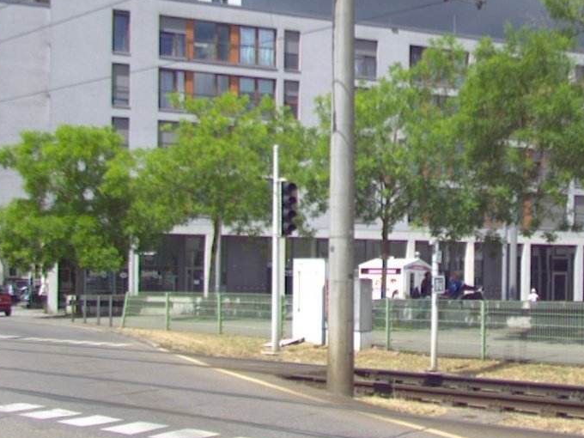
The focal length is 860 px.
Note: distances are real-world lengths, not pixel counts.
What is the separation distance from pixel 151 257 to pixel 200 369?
2796cm

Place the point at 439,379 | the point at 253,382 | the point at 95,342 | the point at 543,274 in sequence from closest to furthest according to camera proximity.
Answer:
the point at 253,382
the point at 439,379
the point at 95,342
the point at 543,274

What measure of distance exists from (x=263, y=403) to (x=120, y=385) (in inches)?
118

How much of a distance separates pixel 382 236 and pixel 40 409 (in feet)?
136

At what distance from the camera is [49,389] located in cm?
1233

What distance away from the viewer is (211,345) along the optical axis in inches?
786

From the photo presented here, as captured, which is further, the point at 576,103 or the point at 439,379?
the point at 576,103

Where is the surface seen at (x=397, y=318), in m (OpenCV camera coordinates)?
(2.20, 1.98, 17.44)

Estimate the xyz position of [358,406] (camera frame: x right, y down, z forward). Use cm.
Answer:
(86, 230, 1069)

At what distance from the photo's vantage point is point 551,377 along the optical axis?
1393 centimetres

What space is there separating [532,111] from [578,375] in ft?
22.0

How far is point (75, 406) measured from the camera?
10583 mm

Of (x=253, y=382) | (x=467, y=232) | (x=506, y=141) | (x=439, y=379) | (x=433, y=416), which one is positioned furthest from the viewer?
(x=467, y=232)

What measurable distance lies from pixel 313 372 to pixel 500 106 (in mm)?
6758

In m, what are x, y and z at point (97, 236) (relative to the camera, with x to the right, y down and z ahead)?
(-7.69, 0.74, 35.53)

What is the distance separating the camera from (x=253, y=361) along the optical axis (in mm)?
16994

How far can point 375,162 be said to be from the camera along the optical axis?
22167mm

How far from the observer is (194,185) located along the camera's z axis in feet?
97.0

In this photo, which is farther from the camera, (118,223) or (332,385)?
(118,223)

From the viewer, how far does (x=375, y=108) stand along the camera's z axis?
74.8 ft

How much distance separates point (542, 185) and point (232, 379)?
9.99m

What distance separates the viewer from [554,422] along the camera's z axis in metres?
9.81

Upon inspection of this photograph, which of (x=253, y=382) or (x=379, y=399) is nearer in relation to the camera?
(x=379, y=399)
